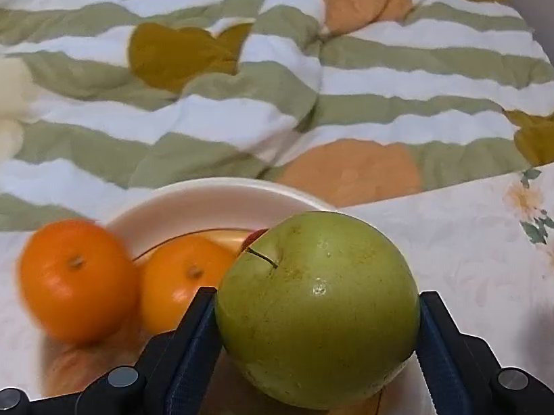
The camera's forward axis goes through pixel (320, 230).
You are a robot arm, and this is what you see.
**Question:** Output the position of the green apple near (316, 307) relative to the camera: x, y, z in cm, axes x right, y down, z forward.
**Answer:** [-0.1, 2.7, 9.3]

